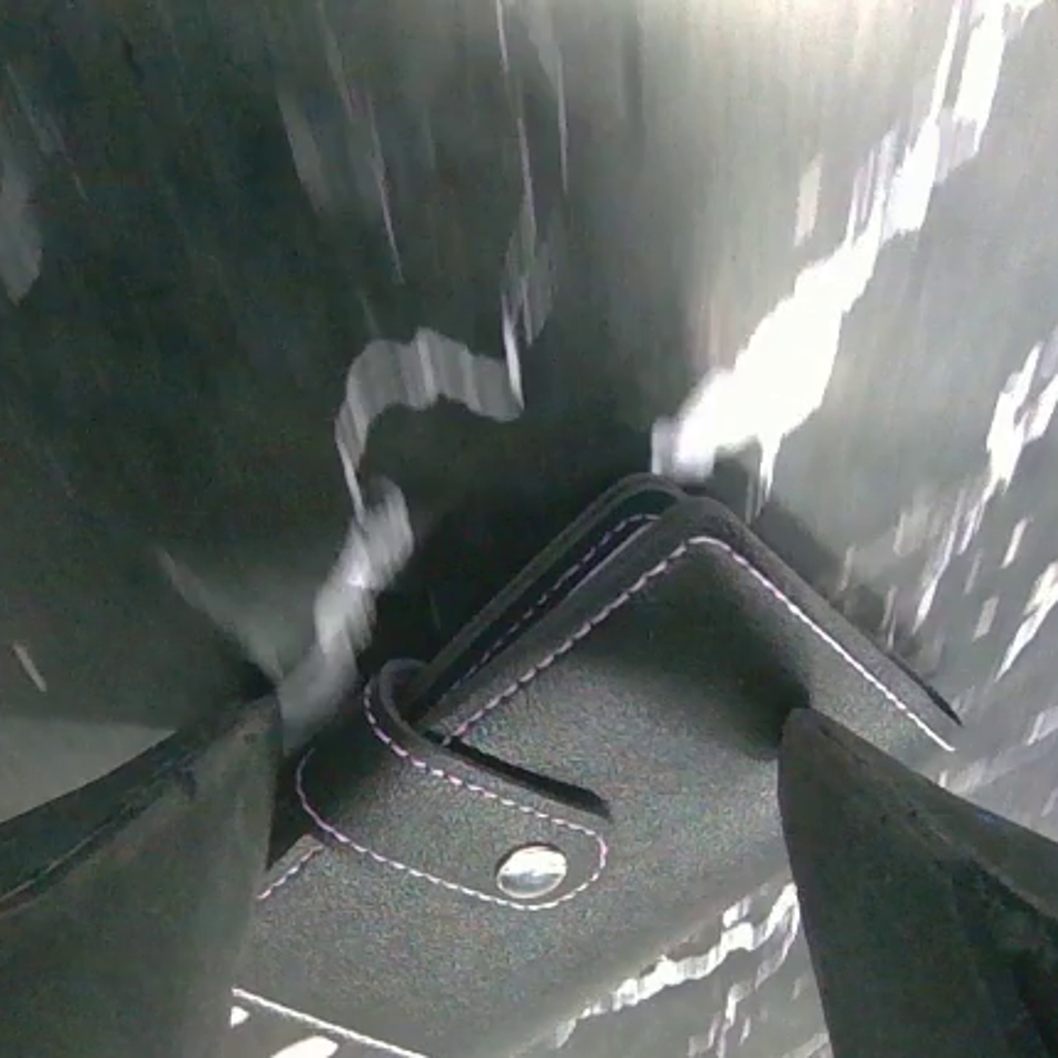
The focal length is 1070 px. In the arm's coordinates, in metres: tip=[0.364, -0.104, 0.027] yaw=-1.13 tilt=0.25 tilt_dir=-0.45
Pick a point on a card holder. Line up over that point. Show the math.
Card holder: pixel (636, 702)
Where the gripper would land: (522, 727)
Offset right in the picture ≈ 0.016 m
Offset up in the picture ≈ 0.006 m
Picture right, in the arm's axes = (cos(yaw), sin(yaw)) = (cos(-1.13), sin(-1.13)) = (0.427, -0.904)
Picture up, in the arm's axes = (-sin(yaw), cos(yaw)) = (0.904, 0.427)
Move = offset right × picture right + offset up × picture up = 0.016 × (0.427, -0.904) + 0.006 × (0.904, 0.427) = (0.012, -0.012) m
New position = tip + move = (0.364, -0.104) + (0.012, -0.012) = (0.376, -0.116) m
Distance to move = √(0.012² + (-0.012)²) = 0.017 m
Lined up already (within 0.02 m)? 0.017 < 0.02, so yes
